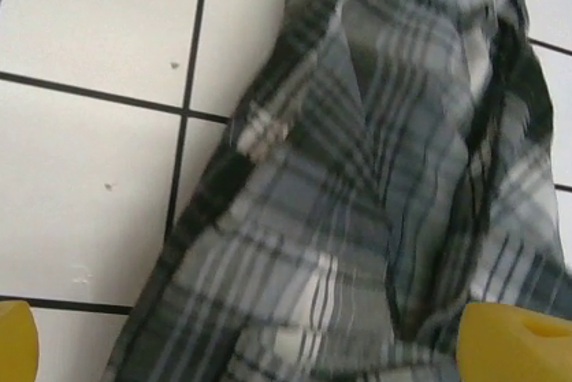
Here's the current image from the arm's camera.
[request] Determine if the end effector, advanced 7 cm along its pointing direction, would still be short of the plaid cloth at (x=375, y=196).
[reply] Yes
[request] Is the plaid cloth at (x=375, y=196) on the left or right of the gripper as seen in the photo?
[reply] Right
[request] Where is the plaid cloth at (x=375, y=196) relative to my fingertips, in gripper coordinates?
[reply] Right by 6.8 cm; down by 8.1 cm; forward by 16.7 cm
